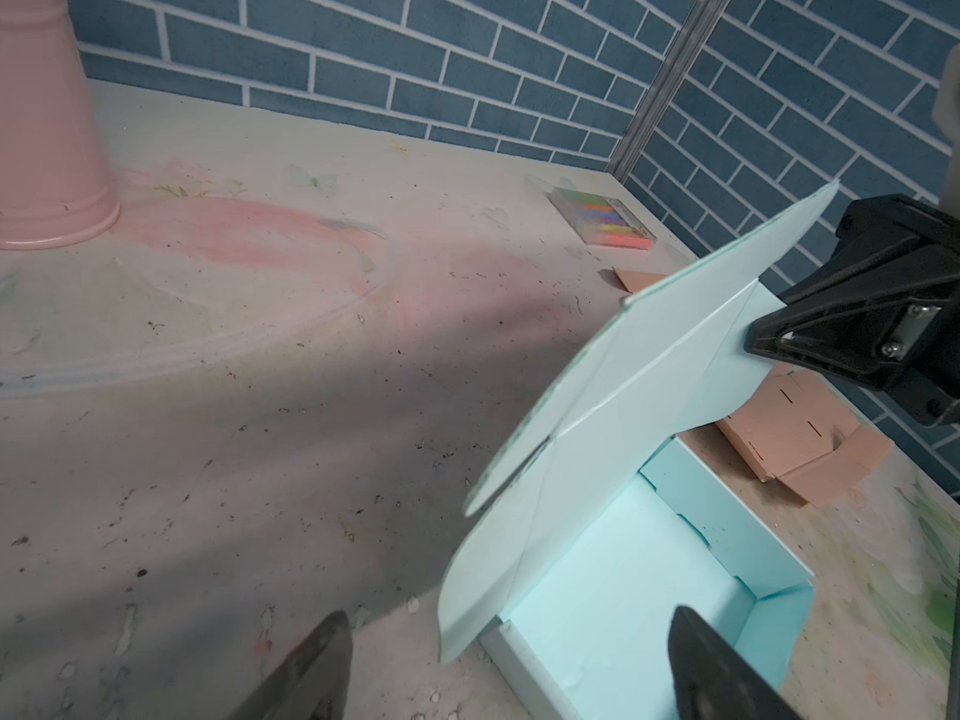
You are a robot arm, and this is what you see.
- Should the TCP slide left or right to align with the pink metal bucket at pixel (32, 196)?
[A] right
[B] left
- [B] left
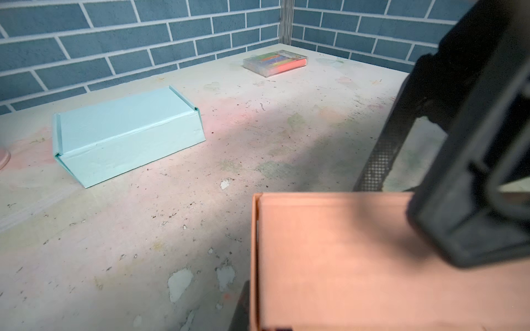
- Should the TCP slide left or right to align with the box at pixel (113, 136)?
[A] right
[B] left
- [B] left
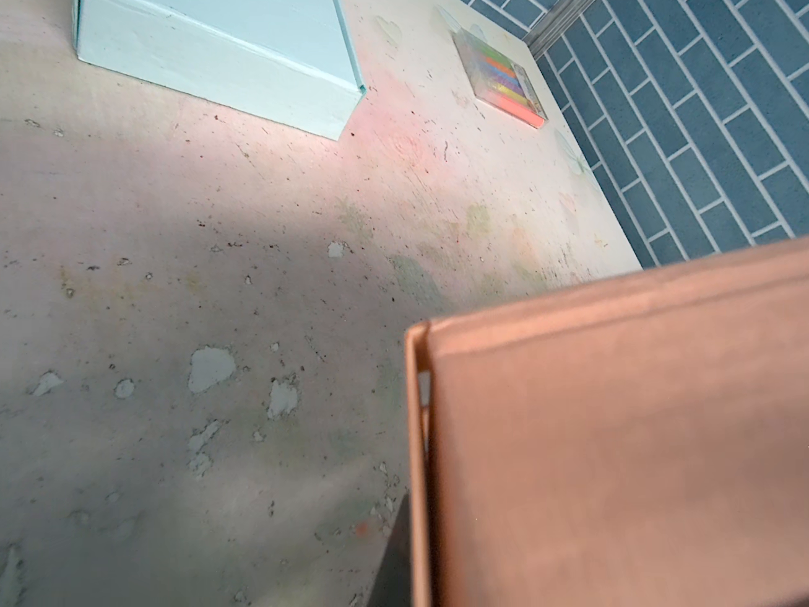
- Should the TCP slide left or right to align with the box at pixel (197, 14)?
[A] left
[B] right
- [A] left
